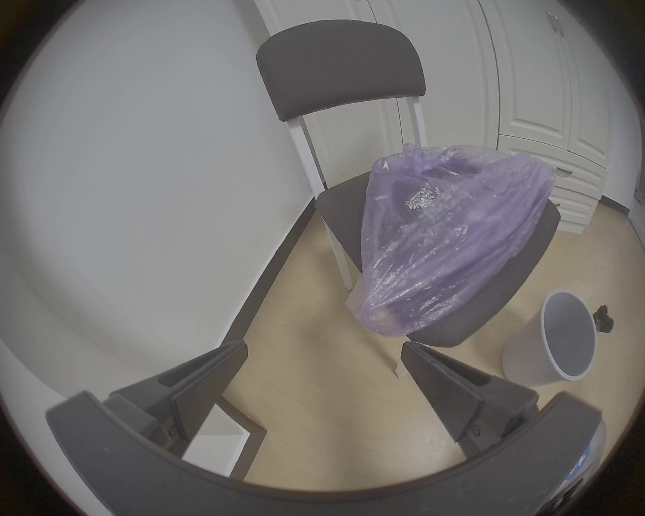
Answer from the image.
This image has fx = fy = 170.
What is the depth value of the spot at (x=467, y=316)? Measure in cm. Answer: roughly 11.9 centimeters
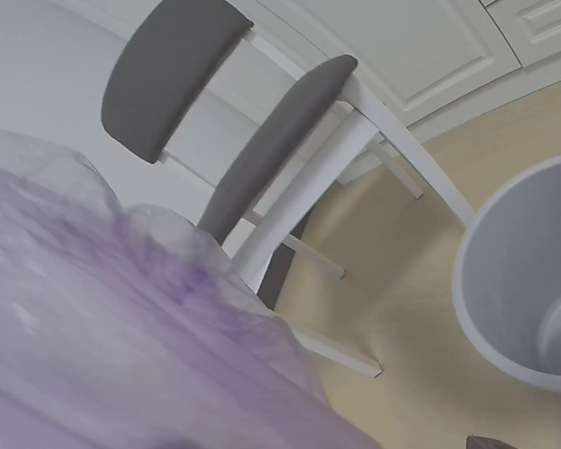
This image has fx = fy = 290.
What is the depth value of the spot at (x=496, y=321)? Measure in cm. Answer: roughly 25.7 centimeters
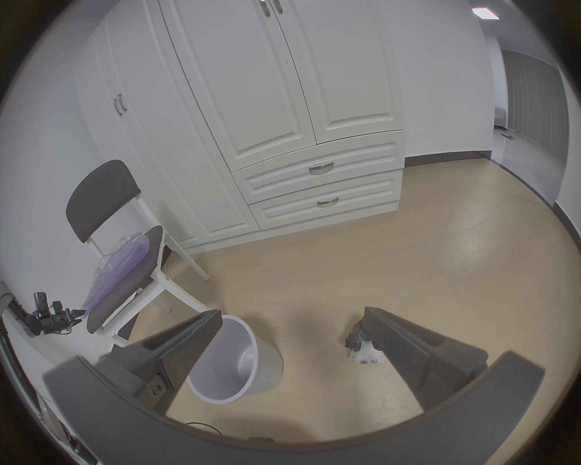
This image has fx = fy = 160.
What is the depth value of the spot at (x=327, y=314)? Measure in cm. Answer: roughly 52.9 centimeters
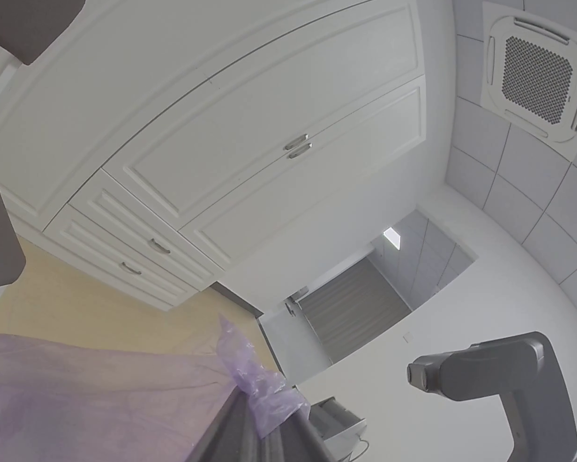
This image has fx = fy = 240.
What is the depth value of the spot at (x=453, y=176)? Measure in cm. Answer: roughly 267.7 centimeters
